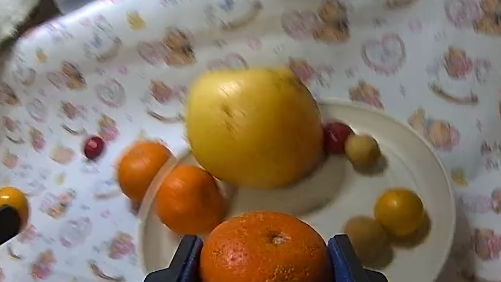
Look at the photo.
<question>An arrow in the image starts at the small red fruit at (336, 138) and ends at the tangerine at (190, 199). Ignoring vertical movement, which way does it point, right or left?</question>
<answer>left</answer>
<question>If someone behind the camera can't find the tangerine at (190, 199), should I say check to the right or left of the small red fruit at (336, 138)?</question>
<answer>left</answer>
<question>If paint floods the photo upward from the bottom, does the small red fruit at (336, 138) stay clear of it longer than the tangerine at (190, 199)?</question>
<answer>yes</answer>
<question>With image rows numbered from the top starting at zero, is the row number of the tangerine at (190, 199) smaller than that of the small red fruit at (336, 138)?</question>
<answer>no</answer>
